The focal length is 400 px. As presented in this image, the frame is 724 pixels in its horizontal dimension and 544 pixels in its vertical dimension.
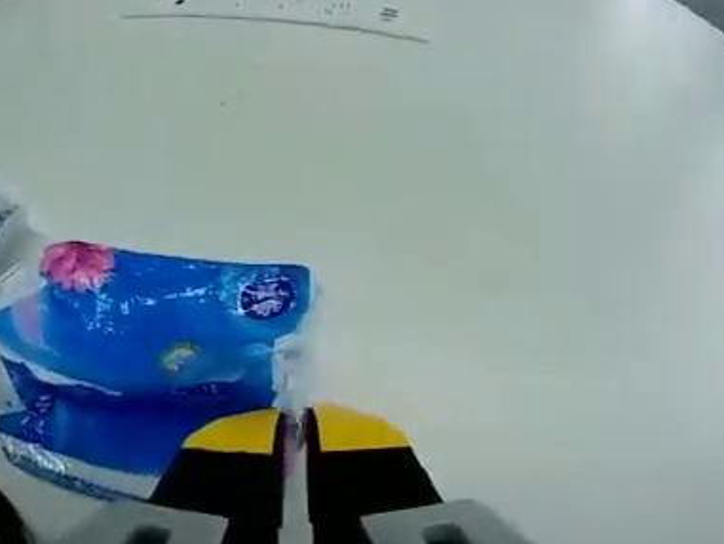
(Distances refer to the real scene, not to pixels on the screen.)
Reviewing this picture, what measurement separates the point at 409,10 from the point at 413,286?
260mm

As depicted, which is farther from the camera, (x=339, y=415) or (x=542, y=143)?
(x=542, y=143)

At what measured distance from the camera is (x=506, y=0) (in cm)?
33.4

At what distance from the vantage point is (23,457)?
11.0 cm

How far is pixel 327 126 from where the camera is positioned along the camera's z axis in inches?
8.44

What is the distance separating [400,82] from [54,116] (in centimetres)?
24.5

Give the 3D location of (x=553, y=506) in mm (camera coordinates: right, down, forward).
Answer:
(84, 97, 133)

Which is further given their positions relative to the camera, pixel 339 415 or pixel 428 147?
pixel 428 147

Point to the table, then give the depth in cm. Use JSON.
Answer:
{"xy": [571, 202], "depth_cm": 20.6}

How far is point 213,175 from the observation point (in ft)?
0.628

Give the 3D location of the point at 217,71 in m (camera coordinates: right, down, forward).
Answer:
(-0.094, -0.136, 0.234)

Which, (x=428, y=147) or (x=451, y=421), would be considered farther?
(x=428, y=147)

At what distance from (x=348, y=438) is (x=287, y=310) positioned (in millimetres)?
62

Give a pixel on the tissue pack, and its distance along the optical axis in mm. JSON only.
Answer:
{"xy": [152, 354], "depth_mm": 124}

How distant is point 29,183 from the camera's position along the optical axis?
178mm

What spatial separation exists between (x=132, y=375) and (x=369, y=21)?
0.297 metres

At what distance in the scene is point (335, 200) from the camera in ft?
0.624

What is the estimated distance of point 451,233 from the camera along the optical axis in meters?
0.188

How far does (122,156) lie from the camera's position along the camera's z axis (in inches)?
7.60

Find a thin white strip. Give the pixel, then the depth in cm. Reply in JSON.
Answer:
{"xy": [276, 12], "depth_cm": 27.8}
